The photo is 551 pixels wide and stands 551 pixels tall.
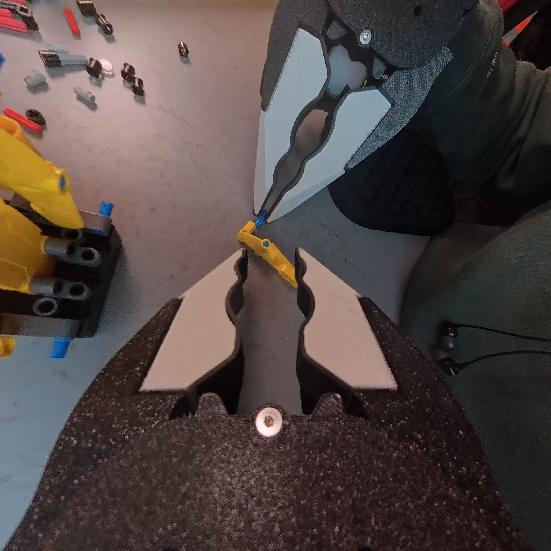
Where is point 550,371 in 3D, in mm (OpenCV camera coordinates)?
(173, 61, 146)

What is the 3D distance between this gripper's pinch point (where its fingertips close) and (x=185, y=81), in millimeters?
157

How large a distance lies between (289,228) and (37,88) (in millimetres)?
179

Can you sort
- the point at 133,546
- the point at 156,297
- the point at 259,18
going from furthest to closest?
the point at 259,18, the point at 156,297, the point at 133,546

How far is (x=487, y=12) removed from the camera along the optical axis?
0.555 feet

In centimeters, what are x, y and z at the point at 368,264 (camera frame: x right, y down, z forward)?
(9.0, -1.0, 22.3)

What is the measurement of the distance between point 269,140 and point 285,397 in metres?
0.171

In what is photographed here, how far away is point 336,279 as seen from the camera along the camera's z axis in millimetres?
107

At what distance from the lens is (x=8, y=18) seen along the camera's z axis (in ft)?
0.444

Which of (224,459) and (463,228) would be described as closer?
(224,459)

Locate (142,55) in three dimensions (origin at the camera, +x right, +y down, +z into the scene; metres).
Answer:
(-0.098, -0.163, 0.171)

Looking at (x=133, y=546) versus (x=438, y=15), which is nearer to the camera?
(x=133, y=546)

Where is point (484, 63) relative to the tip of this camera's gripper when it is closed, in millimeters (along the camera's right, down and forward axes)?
(175, -163, 41)

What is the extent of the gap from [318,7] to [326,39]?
0.013 m

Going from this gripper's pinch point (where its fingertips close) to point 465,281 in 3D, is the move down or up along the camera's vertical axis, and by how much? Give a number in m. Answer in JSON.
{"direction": "down", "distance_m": 0.020}

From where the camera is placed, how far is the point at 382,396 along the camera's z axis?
62mm

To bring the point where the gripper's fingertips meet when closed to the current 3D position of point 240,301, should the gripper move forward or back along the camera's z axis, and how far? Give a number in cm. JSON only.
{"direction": "back", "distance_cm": 4.3}

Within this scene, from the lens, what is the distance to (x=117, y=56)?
0.534 feet

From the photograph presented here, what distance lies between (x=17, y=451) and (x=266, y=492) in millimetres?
137

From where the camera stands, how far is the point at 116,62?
0.530 feet

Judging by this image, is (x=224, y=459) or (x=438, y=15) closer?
(x=224, y=459)

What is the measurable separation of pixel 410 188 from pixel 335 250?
11.6 centimetres

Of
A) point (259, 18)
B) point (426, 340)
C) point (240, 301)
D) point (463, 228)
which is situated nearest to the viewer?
point (240, 301)

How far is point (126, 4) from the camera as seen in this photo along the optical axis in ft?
0.571

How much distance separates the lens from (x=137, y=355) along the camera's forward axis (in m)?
0.071

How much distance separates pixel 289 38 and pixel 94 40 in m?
0.141

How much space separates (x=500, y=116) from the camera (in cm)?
23.8
